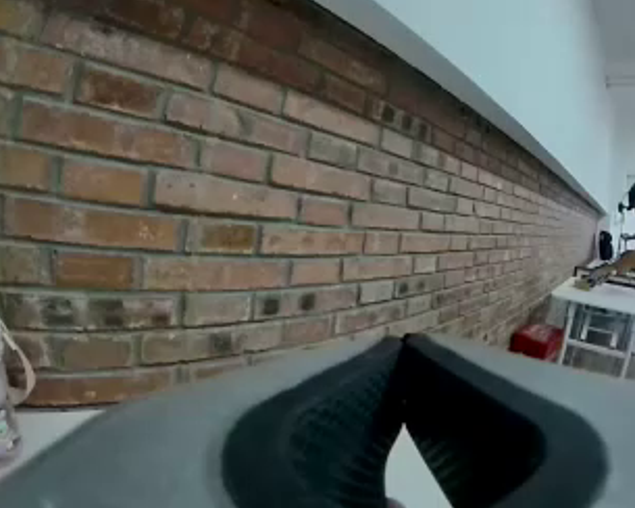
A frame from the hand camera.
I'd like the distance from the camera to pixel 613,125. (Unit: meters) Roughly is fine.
roughly 2.61 meters
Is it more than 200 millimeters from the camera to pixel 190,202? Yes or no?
yes
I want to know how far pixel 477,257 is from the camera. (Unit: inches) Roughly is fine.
roughly 40 inches
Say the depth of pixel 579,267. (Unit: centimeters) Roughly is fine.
roughly 249 centimeters
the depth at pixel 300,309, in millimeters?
roughly 620 millimeters
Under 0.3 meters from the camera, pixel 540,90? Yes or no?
no
